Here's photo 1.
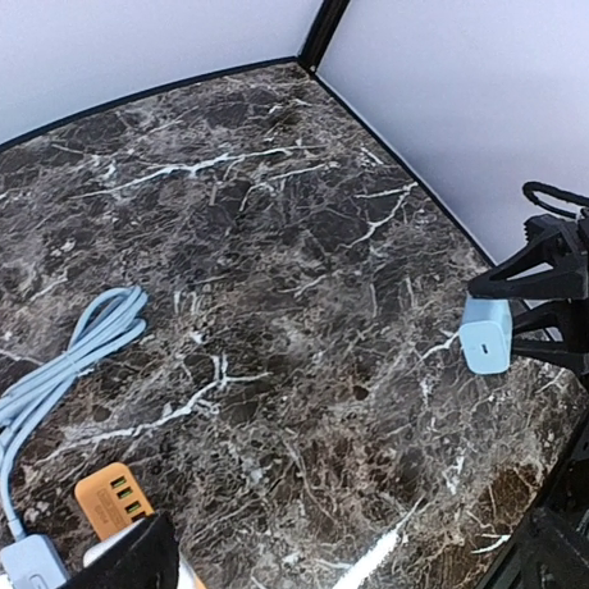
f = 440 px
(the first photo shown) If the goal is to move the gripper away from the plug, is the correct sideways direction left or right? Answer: right
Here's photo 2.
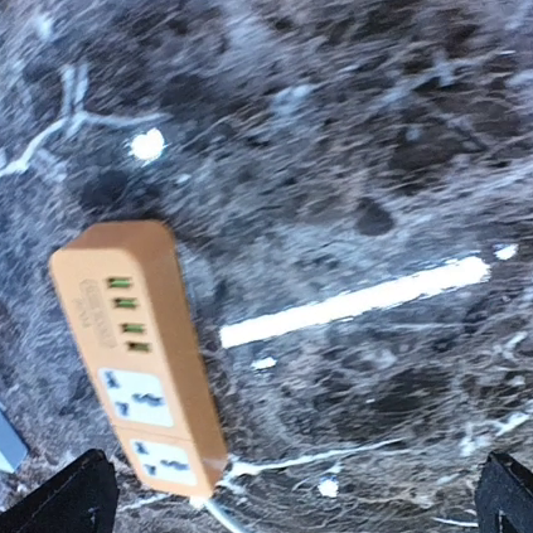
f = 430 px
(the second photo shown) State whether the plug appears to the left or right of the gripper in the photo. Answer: left
